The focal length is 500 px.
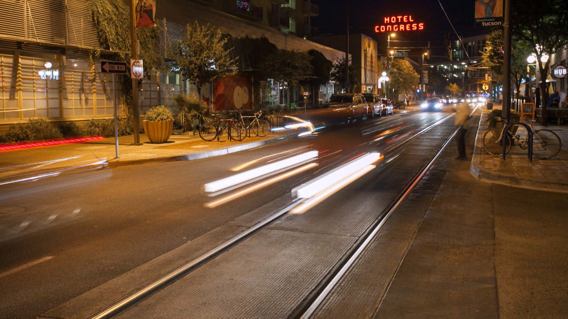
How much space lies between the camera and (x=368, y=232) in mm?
6758

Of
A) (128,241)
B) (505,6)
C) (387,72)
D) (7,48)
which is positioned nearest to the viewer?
(128,241)

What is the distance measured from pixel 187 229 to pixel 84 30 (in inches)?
627

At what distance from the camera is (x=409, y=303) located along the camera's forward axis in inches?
178

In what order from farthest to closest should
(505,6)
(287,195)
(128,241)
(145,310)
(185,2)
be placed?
(185,2), (505,6), (287,195), (128,241), (145,310)

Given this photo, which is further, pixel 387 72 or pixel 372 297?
pixel 387 72

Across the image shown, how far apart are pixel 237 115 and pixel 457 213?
21.1 meters

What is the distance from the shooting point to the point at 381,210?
318 inches

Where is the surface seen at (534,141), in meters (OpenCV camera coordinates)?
(8.82, -0.65, 17.55)

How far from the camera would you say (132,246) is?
6242 mm

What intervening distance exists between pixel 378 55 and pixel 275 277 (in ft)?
252

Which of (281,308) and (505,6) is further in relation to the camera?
(505,6)

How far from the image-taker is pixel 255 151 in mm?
17250

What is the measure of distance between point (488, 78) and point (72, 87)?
62.2 m

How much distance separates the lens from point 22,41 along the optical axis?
17.7 metres

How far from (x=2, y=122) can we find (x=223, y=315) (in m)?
16.6

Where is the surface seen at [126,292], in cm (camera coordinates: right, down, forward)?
(-149, 126, 471)

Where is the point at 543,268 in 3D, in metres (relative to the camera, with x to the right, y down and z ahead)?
(2.81, 1.18, 5.39)

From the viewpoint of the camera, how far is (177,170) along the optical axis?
12.7 meters

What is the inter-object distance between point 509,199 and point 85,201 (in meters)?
7.65

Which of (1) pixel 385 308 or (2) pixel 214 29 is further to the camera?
(2) pixel 214 29

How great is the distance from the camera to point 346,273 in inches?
209

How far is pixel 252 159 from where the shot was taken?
48.9 ft
